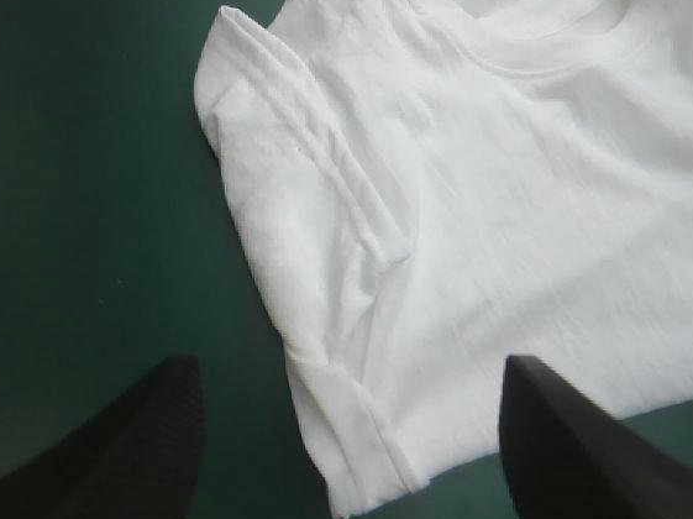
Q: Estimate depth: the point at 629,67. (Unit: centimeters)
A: About 36.8 cm.
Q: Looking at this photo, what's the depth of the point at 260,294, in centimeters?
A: Its depth is about 33.0 cm.
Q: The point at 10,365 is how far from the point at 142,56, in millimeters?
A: Somewhere around 184 mm.
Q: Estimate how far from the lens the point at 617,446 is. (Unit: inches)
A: I'd say 3.3 in.
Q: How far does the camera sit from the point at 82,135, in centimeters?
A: Maybe 34.3 cm.
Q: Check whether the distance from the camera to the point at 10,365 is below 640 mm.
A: yes
